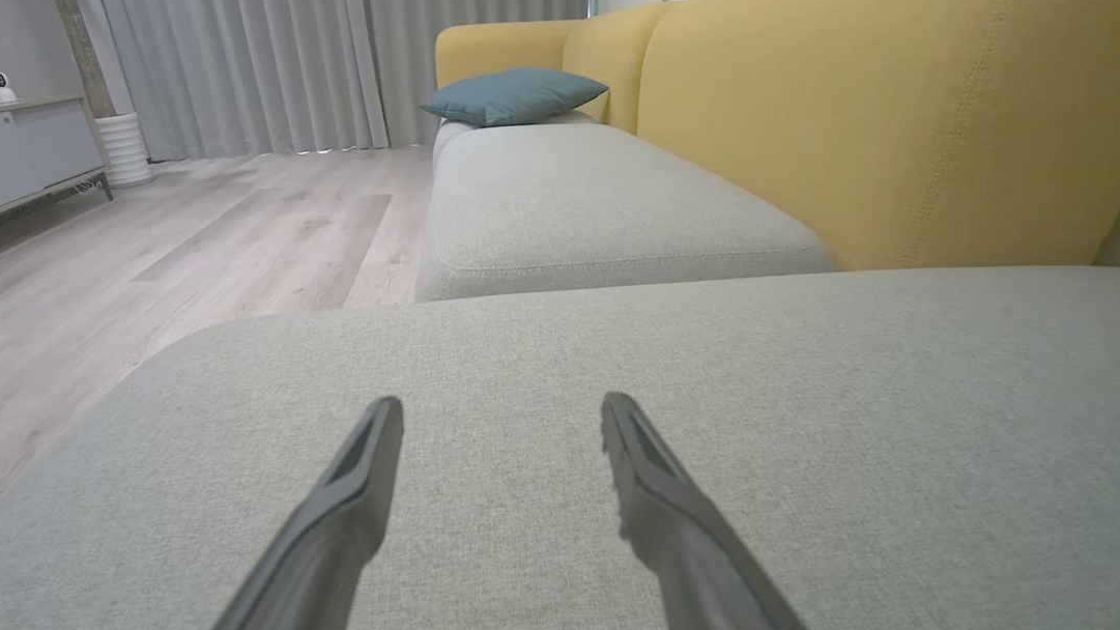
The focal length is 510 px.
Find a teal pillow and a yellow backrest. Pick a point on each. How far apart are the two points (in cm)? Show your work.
Teal pillow: at (520, 96), depth ≈ 157.3 cm
Yellow backrest: at (925, 104), depth ≈ 55.7 cm
Gap in the image plane ≈ 68.8 cm
Depth gap = 157.3 − 55.7 = 101.6 cm
Total distance = √(gap in the image plane² + depth gap²) = √(68.8² + 101.6²) = 122.7 cm
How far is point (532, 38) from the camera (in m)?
2.49
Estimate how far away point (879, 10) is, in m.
0.62
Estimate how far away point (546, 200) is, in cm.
76.0
